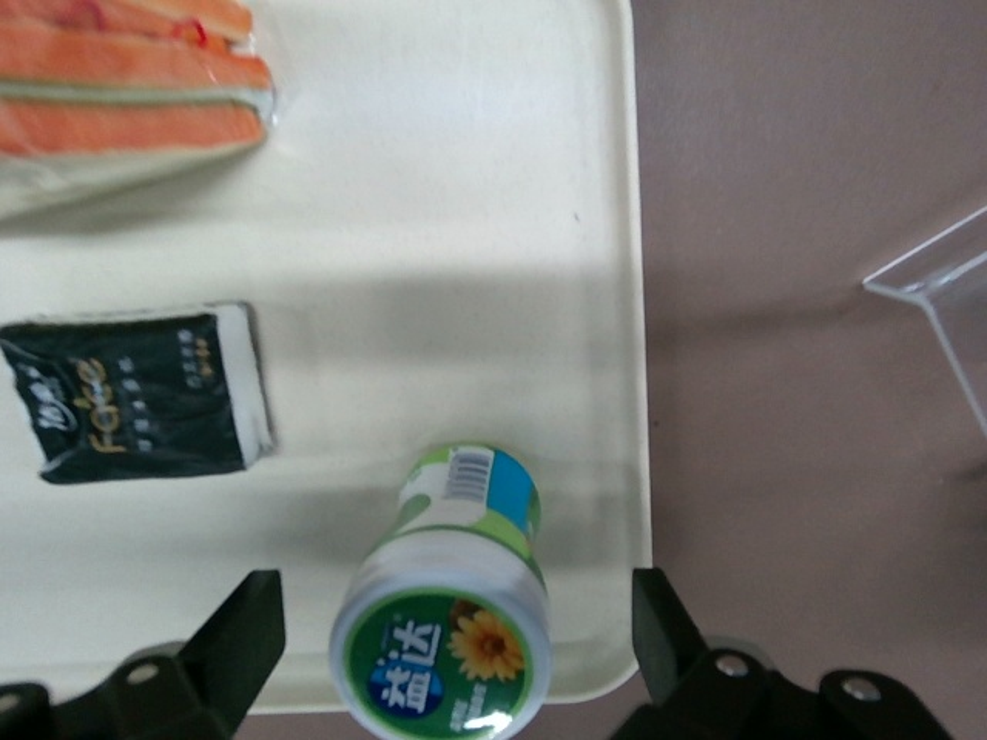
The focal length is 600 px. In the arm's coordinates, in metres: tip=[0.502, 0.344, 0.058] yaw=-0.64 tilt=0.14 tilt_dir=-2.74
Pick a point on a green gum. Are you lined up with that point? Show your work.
Green gum: pixel (449, 615)
Spot straight below the gripper: (463, 574)
Gap right in the picture ≈ -0.001 m
Gap up in the picture ≈ 0.000 m
Picture right, in the arm's axes = (cos(yaw), sin(yaw)) = (cos(-0.64), sin(-0.64)) = (0.802, -0.597)
Picture up, in the arm's axes = (-sin(yaw), cos(yaw)) = (0.597, 0.802)
Move = gap right * picture right + gap up * picture up = -0.001 * (0.802, -0.597) + 0.000 * (0.597, 0.802) = (-0.001, 0.001) m
Target = tip + move = (0.502, 0.344) + (-0.001, 0.001) = (0.501, 0.345) m
Distance to move = sqrt((-0.001)^2 + 0.001^2) = 0.001 m
Lined up (within 0.02 m)? 0.001 < 0.02, so yes
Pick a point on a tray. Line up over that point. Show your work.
Tray: pixel (603, 232)
Spot straight below the gripper: (463, 574)
Gap right in the picture ≈ 0.040 m
Gap up in the picture ≈ 0.085 m
Picture right, in the arm's axes = (cos(yaw), sin(yaw)) = (cos(-0.64), sin(-0.64)) = (0.802, -0.597)
Picture up, in the arm's axes = (-sin(yaw), cos(yaw)) = (0.597, 0.802)
Move = gap right * picture right + gap up * picture up = 0.040 * (0.802, -0.597) + 0.085 * (0.597, 0.802) = (0.083, 0.044) m
Target = tip + move = (0.502, 0.344) + (0.083, 0.044) = (0.585, 0.388) m
Distance to move = sqrt(0.083^2 + 0.044^2) = 0.094 m
Lined up already (within 0.02 m)? 0.094 >= 0.02, so no
